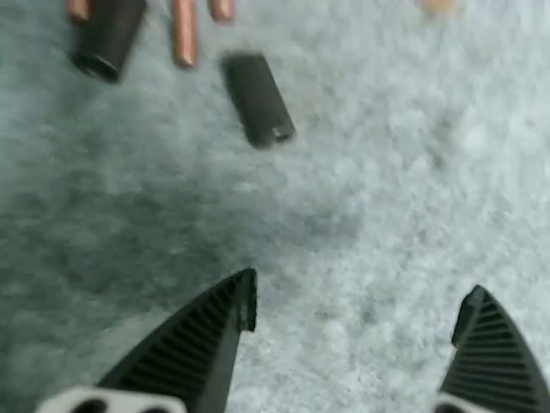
| the point at <247, 354> camera distance | 13.9 cm |
| depth at the point at <197, 252> | 14.1 cm |
| the point at <227, 63> z distance from camera | 15.6 cm |
| the point at <3, 100> depth | 13.3 cm |
